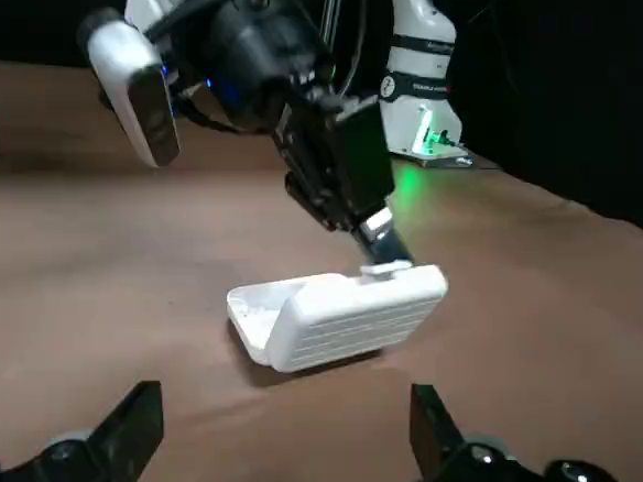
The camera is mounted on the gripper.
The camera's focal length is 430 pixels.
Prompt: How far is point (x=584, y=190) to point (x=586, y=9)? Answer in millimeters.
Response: My estimate is 290 mm.

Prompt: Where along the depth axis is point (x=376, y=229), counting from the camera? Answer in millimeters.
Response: It's 262 mm away.

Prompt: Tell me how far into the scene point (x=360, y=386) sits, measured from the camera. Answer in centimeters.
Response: Somewhere near 28.8 cm.

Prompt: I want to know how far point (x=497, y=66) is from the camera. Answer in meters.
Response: 0.836 m.

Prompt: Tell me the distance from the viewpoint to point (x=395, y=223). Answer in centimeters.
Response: I'd estimate 54.4 cm.

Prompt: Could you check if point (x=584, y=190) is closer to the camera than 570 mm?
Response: nope

